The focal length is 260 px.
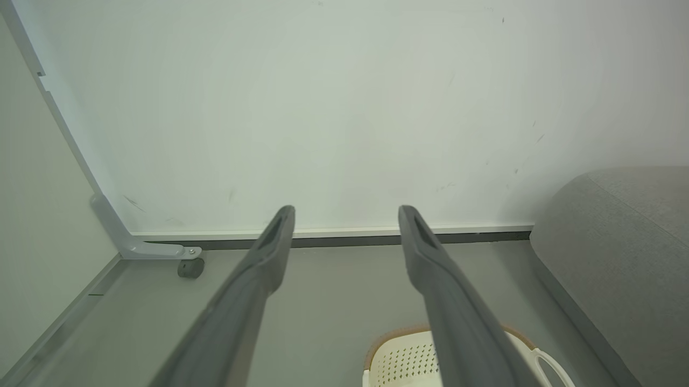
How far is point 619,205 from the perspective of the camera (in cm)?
46.7

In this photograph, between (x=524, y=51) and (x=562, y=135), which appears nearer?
(x=524, y=51)

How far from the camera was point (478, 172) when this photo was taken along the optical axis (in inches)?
26.85

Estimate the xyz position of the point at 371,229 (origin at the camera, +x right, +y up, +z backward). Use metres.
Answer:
(0.078, -0.119, -0.767)

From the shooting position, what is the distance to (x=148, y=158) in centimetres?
62.3

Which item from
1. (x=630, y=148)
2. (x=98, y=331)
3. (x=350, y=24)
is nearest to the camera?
(x=350, y=24)

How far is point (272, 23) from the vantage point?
0.484 meters

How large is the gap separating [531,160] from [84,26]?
104.1cm

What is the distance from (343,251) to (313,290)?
0.511 ft

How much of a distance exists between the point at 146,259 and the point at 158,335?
10.48 inches

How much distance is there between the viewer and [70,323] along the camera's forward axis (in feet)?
1.921

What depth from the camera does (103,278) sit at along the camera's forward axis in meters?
0.653

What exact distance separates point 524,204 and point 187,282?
966 millimetres

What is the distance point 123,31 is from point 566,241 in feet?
3.285

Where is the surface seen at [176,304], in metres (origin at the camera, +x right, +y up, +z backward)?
(-0.417, -0.287, -0.638)

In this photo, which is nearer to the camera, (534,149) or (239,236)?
(534,149)

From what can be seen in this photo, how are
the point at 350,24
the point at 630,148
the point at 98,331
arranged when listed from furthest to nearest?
the point at 630,148, the point at 98,331, the point at 350,24

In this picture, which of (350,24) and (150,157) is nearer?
(350,24)

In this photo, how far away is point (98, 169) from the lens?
615 mm

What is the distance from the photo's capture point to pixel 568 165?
0.683m

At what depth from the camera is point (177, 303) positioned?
25.21 inches

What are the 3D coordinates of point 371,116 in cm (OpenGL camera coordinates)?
(6.2, 16.4, -58.9)

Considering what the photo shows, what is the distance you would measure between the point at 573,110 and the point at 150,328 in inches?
44.03
